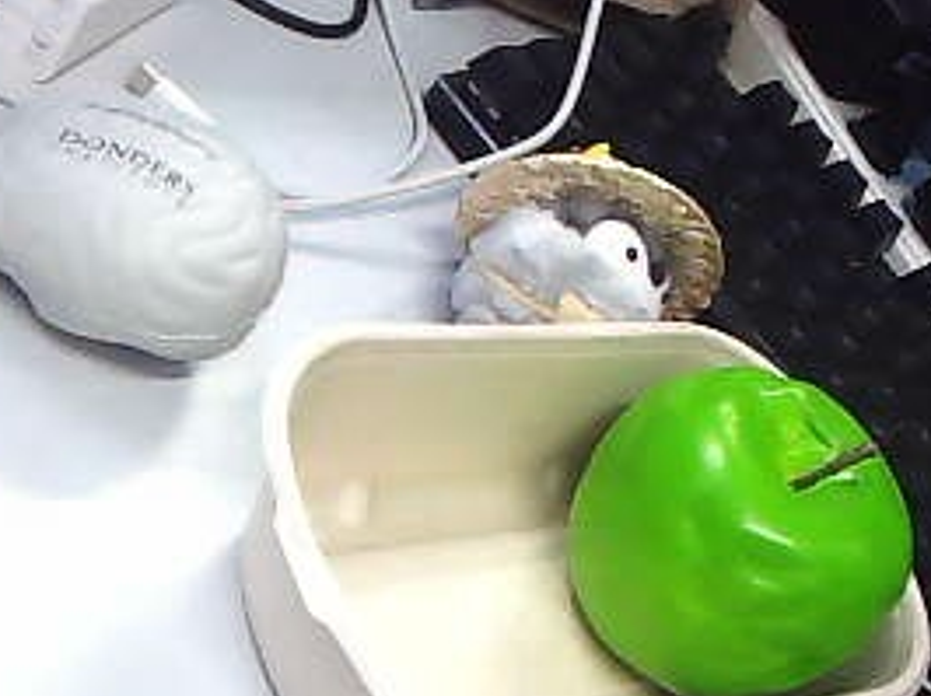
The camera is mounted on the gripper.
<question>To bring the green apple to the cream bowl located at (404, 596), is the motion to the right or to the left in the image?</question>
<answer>left</answer>
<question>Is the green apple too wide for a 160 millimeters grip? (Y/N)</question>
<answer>N</answer>
